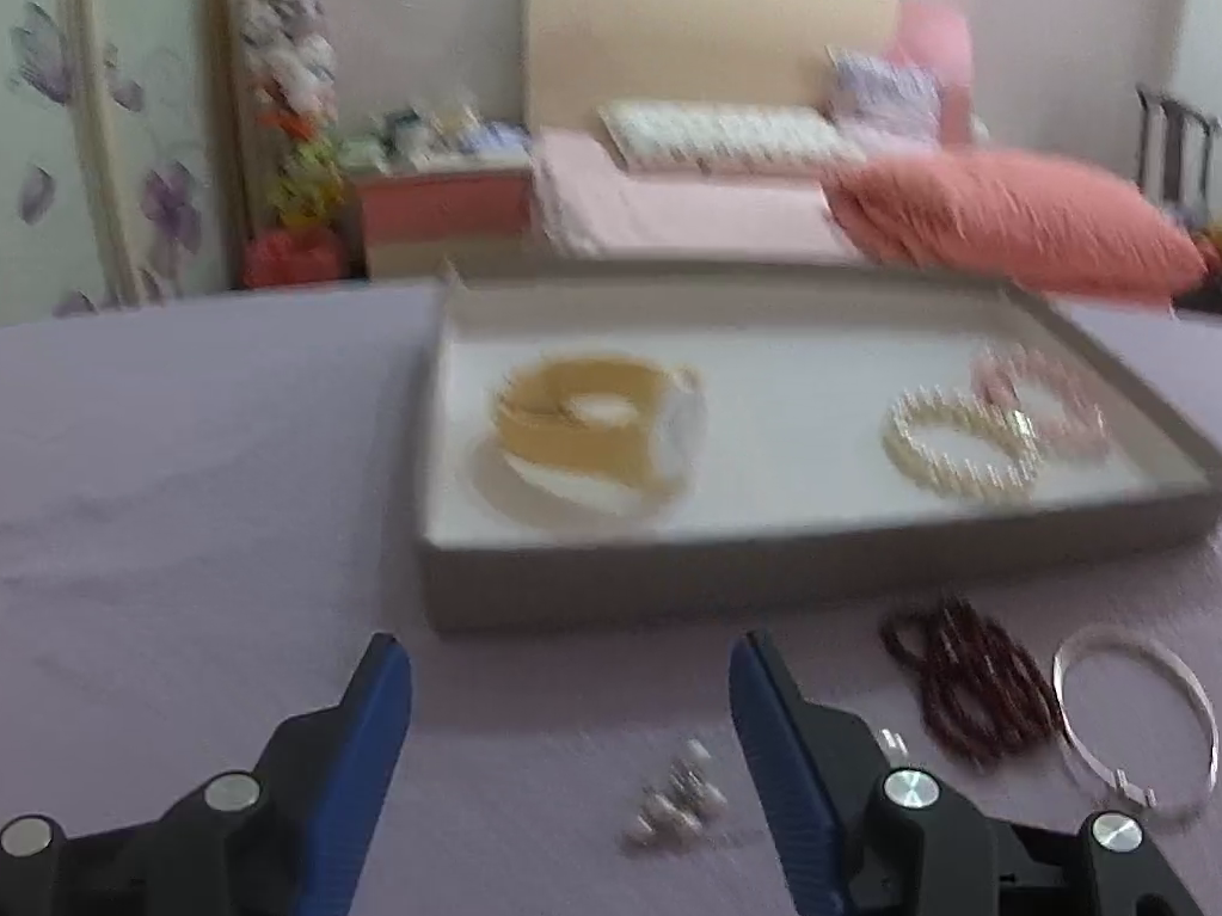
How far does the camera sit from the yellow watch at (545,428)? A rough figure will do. 10 in
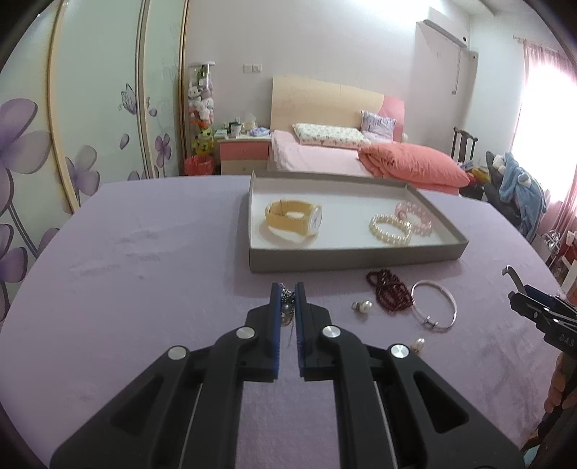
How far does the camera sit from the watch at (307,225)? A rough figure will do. 11 in
